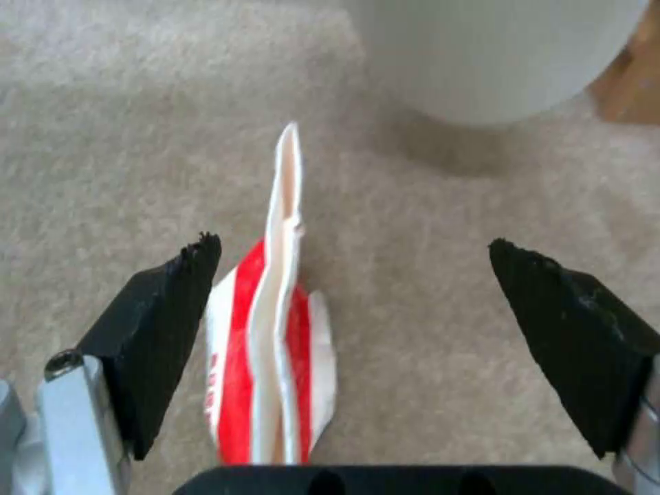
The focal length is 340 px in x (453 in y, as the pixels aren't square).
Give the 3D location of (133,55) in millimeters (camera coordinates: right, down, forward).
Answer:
(-201, -147, 340)

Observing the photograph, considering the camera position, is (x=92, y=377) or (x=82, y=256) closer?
(x=92, y=377)

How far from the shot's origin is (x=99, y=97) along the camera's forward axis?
30.8cm

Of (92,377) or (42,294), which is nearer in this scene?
(92,377)

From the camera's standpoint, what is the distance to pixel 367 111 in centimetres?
35.4

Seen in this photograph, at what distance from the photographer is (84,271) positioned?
9.12 inches

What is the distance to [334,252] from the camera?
269 mm

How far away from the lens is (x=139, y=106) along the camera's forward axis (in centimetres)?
30.9

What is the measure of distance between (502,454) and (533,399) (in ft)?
0.138

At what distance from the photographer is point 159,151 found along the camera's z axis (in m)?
0.289

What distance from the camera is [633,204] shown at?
0.346 m

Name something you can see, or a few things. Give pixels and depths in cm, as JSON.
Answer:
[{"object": "cup", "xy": [271, 323], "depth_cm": 15.2}]

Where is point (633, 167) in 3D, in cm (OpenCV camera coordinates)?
(33.9, -6.8, 37.5)

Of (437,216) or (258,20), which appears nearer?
(437,216)

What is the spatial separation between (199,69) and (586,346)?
0.364 m

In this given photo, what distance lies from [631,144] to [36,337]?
0.584 metres

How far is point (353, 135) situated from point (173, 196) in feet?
0.562

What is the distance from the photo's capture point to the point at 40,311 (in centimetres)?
21.5
